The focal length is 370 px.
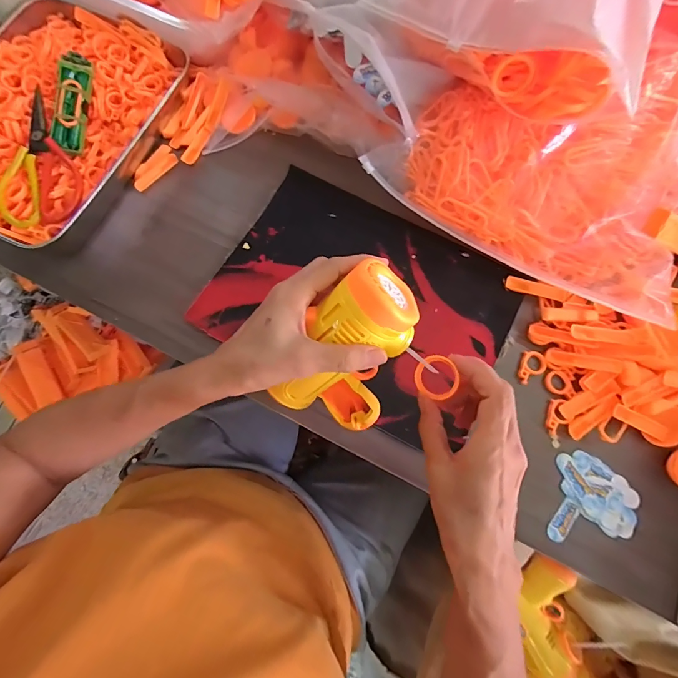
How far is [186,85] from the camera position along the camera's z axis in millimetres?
428

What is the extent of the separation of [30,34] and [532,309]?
2.294ft

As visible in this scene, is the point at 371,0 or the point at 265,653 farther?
the point at 371,0

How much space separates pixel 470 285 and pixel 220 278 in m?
0.285

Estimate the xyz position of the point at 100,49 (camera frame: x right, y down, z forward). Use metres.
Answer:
(-0.294, -0.357, 0.404)

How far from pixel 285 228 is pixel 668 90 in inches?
15.26

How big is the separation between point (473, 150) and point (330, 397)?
0.288 metres

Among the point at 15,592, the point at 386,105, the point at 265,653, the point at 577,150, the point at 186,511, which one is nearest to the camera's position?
the point at 15,592

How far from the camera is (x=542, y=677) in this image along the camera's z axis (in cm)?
53.2

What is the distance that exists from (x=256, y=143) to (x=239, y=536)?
43.6cm

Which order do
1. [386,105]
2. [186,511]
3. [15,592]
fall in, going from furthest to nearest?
[386,105] → [186,511] → [15,592]

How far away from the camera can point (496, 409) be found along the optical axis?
0.247 metres

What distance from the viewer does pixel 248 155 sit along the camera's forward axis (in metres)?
0.445

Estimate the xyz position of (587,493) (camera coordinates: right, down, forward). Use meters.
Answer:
(0.238, 0.147, 0.395)

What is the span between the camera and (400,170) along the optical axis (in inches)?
15.73

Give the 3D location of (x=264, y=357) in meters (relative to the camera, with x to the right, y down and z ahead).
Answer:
(-0.051, 0.011, 0.245)

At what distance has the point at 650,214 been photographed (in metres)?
0.363

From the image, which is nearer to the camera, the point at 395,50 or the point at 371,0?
the point at 371,0

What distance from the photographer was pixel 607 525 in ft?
1.286

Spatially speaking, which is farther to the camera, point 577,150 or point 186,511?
point 577,150

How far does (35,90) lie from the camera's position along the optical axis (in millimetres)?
384

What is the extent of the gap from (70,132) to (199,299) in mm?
242

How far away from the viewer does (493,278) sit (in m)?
0.429
